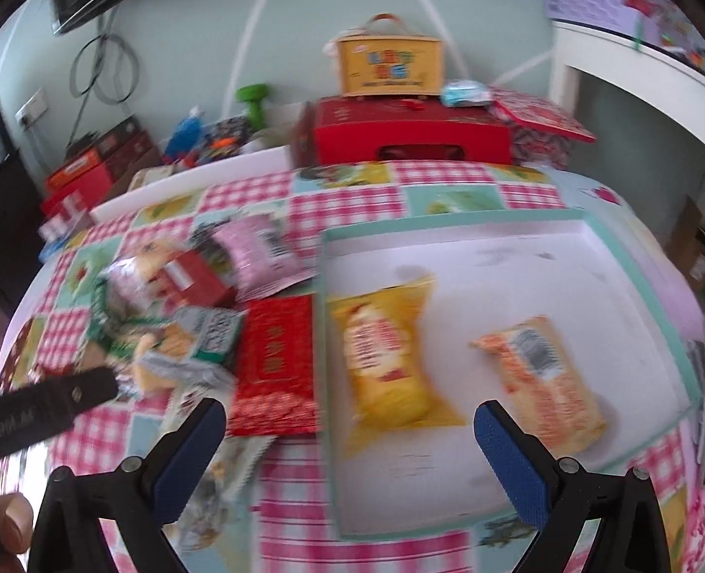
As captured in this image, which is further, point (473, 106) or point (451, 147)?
point (473, 106)

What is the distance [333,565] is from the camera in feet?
0.36

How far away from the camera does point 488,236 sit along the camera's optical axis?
0.26 meters

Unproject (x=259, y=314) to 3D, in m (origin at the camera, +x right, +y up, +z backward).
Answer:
(-0.069, -0.020, -0.215)

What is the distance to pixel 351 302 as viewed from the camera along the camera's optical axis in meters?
0.18

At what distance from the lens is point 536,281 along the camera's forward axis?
0.22 metres

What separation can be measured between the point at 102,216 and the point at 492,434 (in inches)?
24.44

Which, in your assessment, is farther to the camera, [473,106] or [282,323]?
[473,106]

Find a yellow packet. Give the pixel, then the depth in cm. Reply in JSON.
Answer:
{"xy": [386, 354], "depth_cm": 14.6}

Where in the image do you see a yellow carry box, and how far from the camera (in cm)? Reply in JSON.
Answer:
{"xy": [391, 67], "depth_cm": 45.4}

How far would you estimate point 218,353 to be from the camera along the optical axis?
0.560 feet

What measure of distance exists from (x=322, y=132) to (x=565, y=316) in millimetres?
397

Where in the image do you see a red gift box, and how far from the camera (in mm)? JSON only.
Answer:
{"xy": [410, 130], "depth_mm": 415}

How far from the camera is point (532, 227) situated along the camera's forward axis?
257 millimetres

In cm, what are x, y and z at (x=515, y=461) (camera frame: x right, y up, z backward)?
(4.9, -5.1, -6.8)

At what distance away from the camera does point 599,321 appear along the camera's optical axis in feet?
0.61

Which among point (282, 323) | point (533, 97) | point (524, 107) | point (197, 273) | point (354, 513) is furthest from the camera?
point (533, 97)

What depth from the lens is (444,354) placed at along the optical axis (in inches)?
7.54

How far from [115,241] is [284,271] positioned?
29.6cm

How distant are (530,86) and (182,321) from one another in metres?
0.84

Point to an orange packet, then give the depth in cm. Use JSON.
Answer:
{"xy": [542, 379], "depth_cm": 13.5}
